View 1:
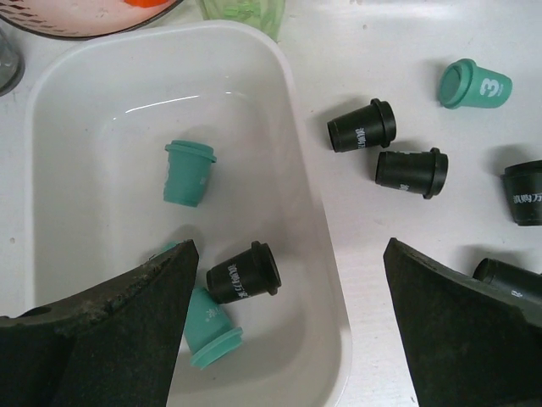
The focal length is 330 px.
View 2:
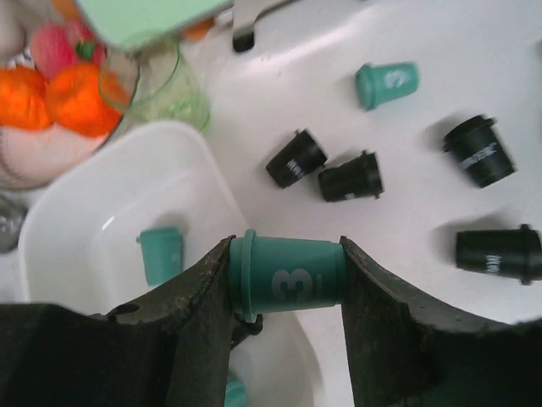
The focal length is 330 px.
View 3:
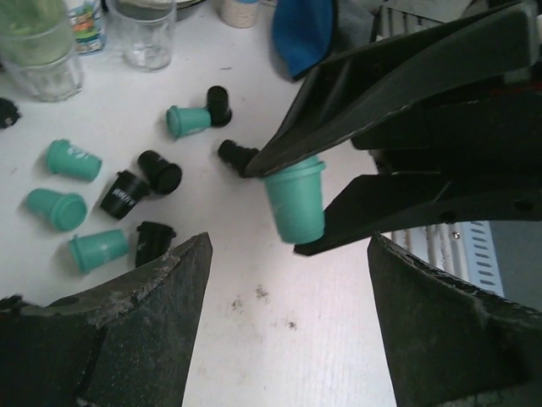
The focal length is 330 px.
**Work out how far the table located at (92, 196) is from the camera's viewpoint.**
0.332 m

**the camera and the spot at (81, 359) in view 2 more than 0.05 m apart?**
No

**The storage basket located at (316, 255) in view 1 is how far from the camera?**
0.193 m

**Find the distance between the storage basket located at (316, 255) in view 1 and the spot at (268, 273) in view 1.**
0.032 m

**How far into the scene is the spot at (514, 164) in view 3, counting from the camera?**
0.159 m

